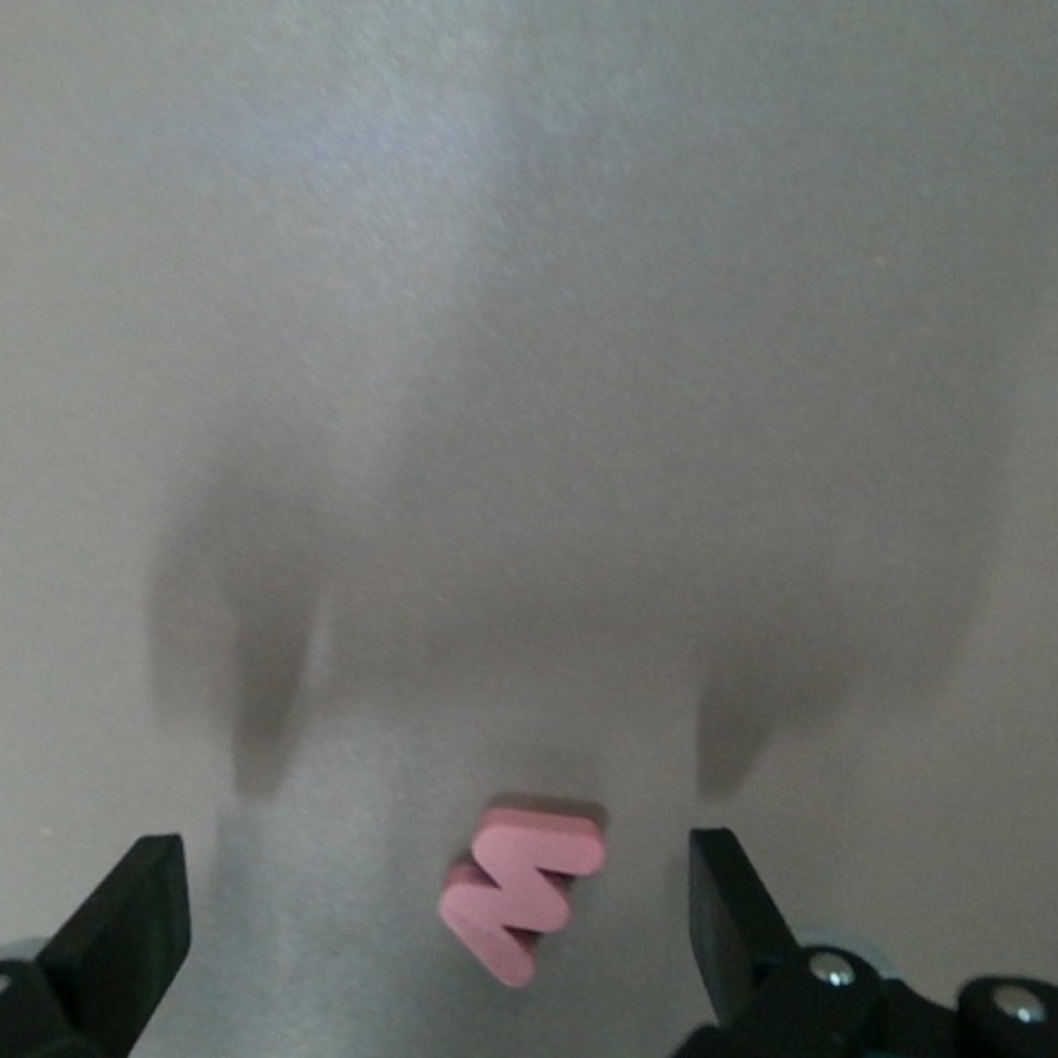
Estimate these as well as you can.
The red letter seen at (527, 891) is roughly 24 millimetres across.
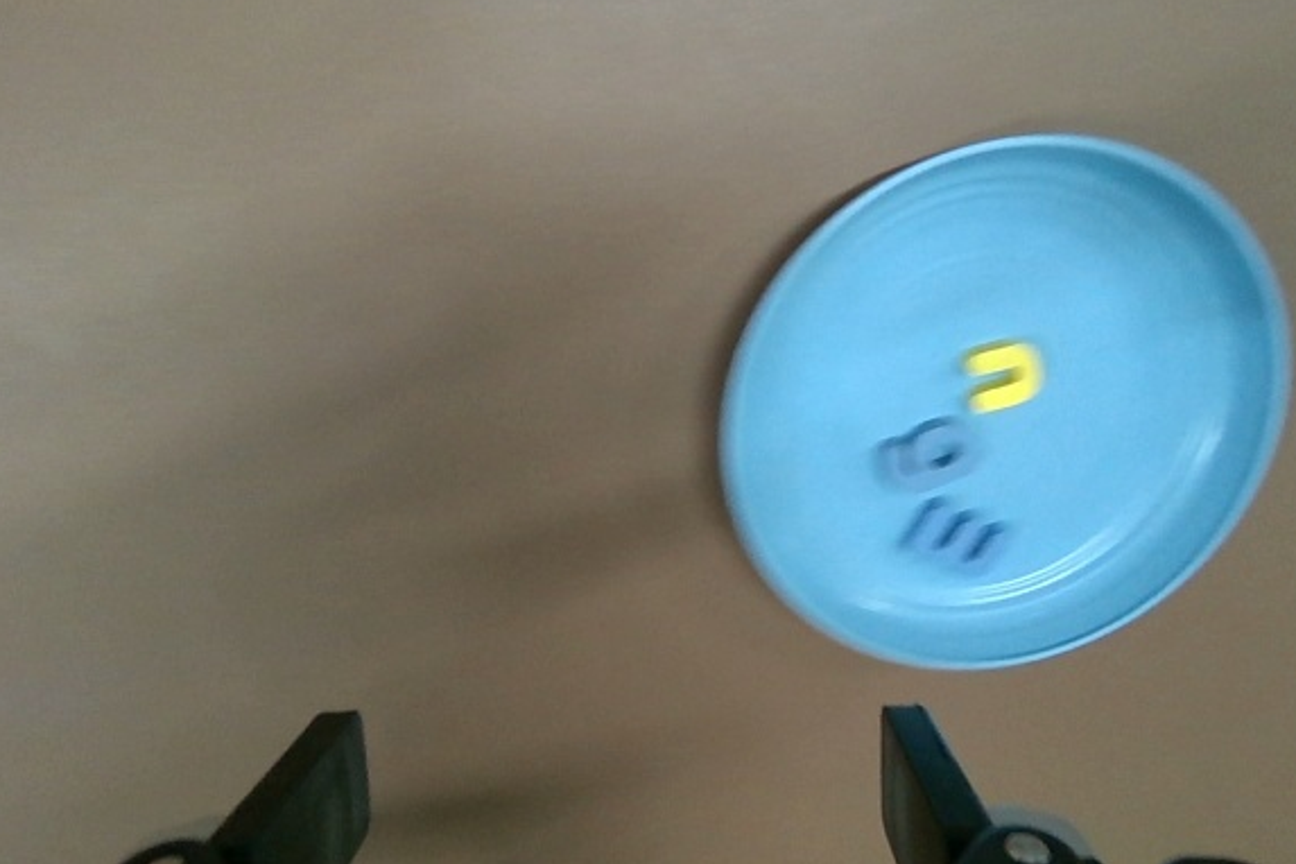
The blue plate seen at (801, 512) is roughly 199 millimetres across.
